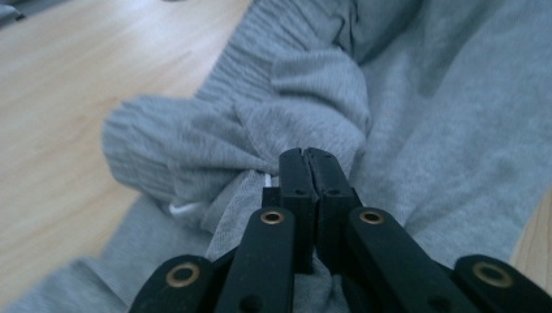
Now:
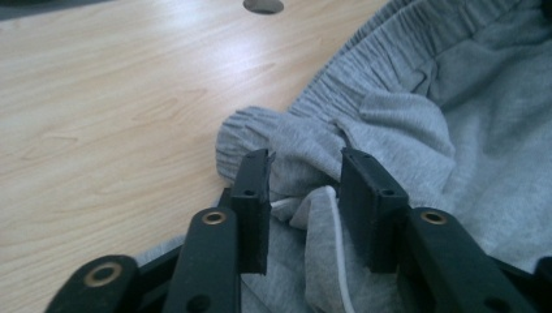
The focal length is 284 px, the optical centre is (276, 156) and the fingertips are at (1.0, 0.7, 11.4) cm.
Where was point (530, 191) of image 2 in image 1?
[444, 133]
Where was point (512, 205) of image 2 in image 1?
[426, 156]
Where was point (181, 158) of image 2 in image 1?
[89, 178]
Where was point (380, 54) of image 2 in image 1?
[288, 6]
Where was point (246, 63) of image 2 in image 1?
[162, 56]
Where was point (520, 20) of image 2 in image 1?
out of view
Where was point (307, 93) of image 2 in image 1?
[214, 71]
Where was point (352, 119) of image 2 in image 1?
[263, 93]
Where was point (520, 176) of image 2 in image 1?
[435, 118]
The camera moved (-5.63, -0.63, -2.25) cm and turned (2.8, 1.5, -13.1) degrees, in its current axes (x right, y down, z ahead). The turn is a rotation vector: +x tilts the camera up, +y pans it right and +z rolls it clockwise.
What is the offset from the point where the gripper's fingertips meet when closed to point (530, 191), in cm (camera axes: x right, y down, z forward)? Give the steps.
Match in image 1: (444, 133)
Lens distortion: small
Without the rotation = (444, 133) rotated by (-2.8, -1.5, 13.1) degrees = (434, 184)
Shift in x = 434 - 530 = -96 px
Pixels from centre = 434 - 276 = 158 px
Depth = (focal length * move right - pixels from centre * move ahead) / shift = (284 * (-5.63) - 158 * (-2.25)) / (-96) = (-1598.92 - (-355.5)) / (-96) = -1243.42 / (-96) = 13.0 cm
Right of the camera ~ 11.8 cm
Down from the camera ~ 1.6 cm
From the fingertips = (right, down, depth) - fingertips = (11.8, 1.6, 13.0) - (1.0, 0.7, 11.4) = (10.8, 0.9, 1.6) cm
Would closing now pinch that exact spot? no
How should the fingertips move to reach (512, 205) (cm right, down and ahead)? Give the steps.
Match in image 1: (426, 156)
Lens distortion: small
Without the rotation = (426, 156) rotated by (-2.8, -1.5, 13.1) degrees = (412, 203)
Shift in x = 412 - 512 = -100 px
Pixels from centre = 412 - 276 = 136 px
Depth = (focal length * move right - pixels from centre * move ahead) / shift = (284 * (-5.63) - 136 * (-2.25)) / (-100) = (-1598.92 - (-306)) / (-100) = -1292.92 / (-100) = 12.9 cm
Right of the camera = (x - centre x) * depth / focal length = (512 - 276) * 12.9 / 284 = 10.7 cm
Down from the camera = (y - centre y) * depth / focal length = (205 - 156) * 12.9 / 284 = 2.2 cm
From the fingertips = (right, down, depth) - fingertips = (10.7, 2.2, 12.9) - (1.0, 0.7, 11.4) = (9.7, 1.5, 1.5) cm
Would closing now pinch that exact spot? no
